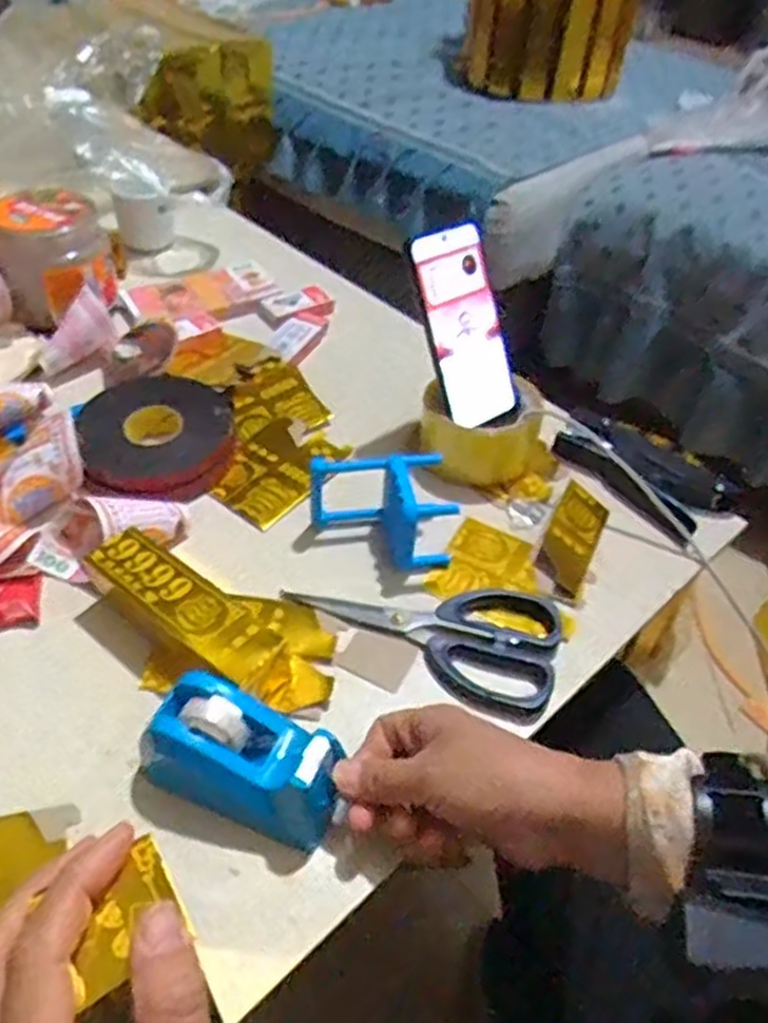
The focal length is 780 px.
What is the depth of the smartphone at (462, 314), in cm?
62.0
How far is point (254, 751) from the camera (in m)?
0.405
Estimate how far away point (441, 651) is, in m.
0.526
